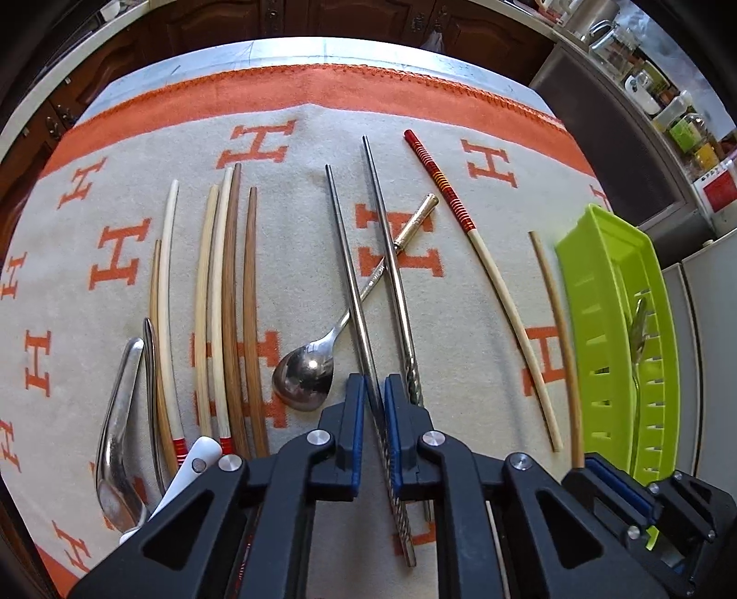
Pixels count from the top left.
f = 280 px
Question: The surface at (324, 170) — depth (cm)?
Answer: About 15.6 centimetres

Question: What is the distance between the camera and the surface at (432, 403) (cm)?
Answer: About 13.1 centimetres

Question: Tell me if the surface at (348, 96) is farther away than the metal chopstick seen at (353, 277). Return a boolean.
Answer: True

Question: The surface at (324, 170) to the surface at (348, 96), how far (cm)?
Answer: About 9.5 centimetres

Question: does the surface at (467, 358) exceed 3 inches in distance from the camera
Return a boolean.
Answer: True

